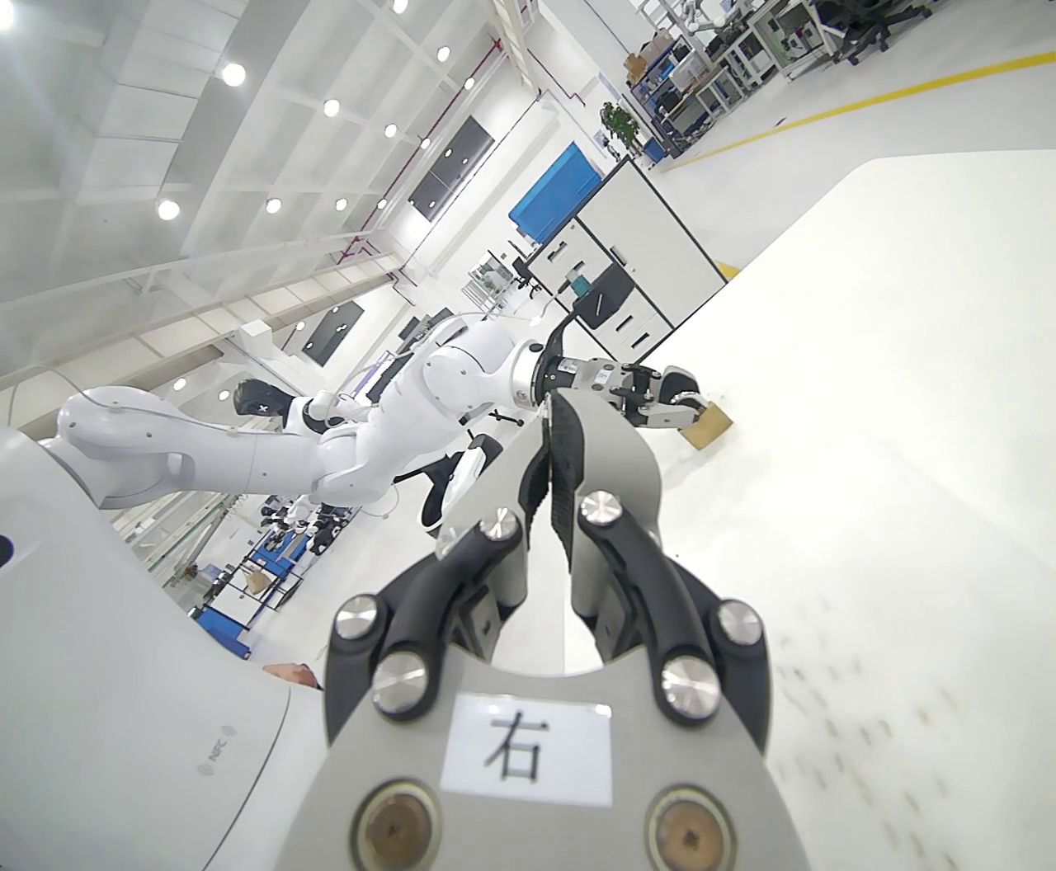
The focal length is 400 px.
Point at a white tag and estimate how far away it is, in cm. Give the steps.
Pixel: (507, 748)
Opposite edges: (448, 742), (610, 757)
Size in pixels = √((610 − 448)² + (757 − 742)²) = 163 px
True size ≈ 2.2 cm
Distance = focal length × true size ÷ size in pixels = 400 × 2.2 ÷ 163 = 5.4 cm
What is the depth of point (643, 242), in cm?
205.0
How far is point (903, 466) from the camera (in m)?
0.239
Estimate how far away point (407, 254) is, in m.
5.763
